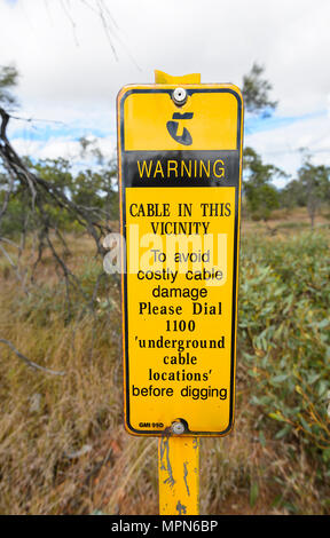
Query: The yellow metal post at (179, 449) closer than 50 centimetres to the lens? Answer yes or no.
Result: yes
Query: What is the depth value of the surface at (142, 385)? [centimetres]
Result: 37.2
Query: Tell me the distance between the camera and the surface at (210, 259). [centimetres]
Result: 35.6
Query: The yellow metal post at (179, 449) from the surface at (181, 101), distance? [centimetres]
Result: 32.8
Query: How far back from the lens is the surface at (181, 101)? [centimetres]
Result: 34.4
